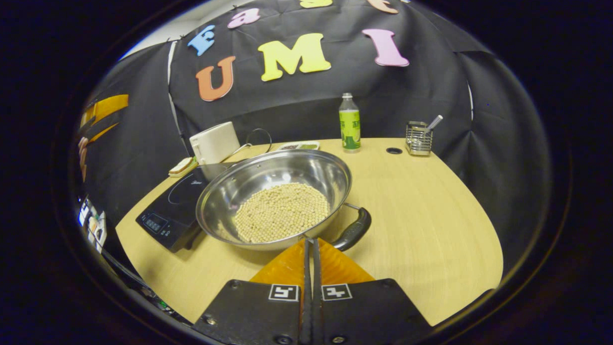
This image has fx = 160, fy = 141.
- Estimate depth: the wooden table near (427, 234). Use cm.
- About 17.1 centimetres.
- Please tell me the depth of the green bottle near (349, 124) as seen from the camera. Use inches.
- About 17.3 inches.
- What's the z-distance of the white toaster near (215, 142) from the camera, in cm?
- About 55.3 centimetres.
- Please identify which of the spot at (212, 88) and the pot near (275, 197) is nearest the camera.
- The pot near (275, 197).
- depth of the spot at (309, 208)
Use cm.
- About 27.1 centimetres.
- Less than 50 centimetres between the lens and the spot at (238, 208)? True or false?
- True.
